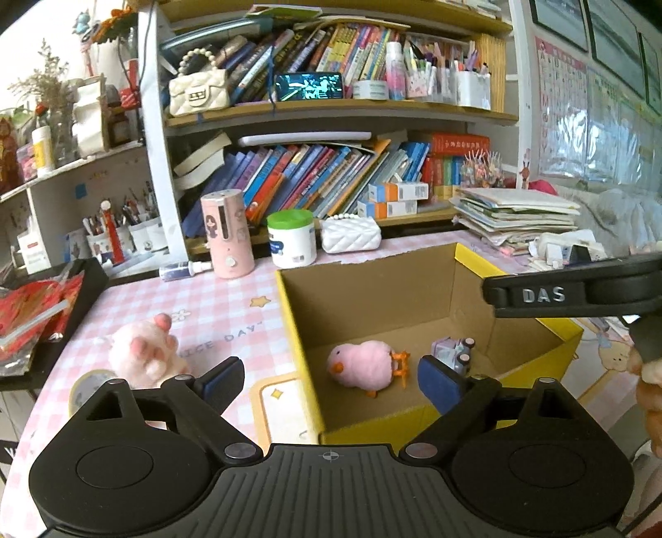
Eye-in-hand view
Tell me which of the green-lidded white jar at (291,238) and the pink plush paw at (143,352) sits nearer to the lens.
The pink plush paw
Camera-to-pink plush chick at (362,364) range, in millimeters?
About 312 mm
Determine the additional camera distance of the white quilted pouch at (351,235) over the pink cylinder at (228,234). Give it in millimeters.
About 92 mm
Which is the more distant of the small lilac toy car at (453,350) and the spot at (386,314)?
The spot at (386,314)
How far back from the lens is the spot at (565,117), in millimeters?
About 1037 mm
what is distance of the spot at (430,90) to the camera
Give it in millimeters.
About 593 mm
